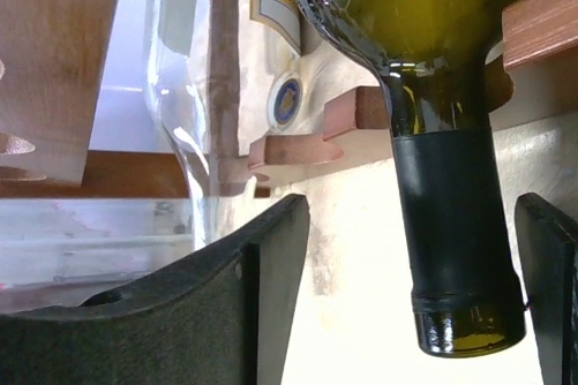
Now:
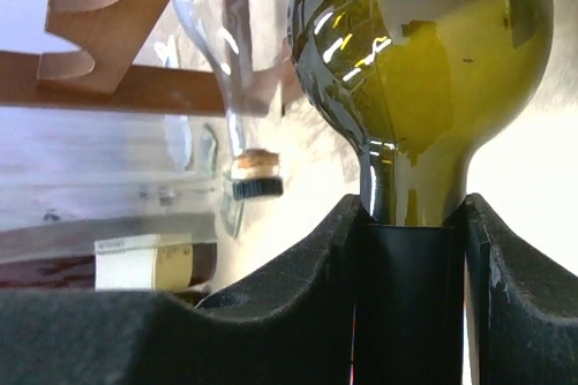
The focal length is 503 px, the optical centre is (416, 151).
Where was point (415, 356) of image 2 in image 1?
moved
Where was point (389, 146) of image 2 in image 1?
moved
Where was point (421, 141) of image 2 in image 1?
moved
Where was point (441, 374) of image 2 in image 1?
moved
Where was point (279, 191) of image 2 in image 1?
hidden
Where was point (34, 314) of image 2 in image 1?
on the gripper
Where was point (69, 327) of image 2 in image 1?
on the gripper
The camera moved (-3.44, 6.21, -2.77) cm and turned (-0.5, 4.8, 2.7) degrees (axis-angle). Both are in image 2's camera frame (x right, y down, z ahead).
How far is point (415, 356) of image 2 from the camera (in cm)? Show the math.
In image 1: it moved, so can't triangulate
Estimated depth ≈ 11.4 cm
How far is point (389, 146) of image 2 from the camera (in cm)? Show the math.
In image 1: it moved, so can't triangulate
Estimated depth ≈ 11.9 cm
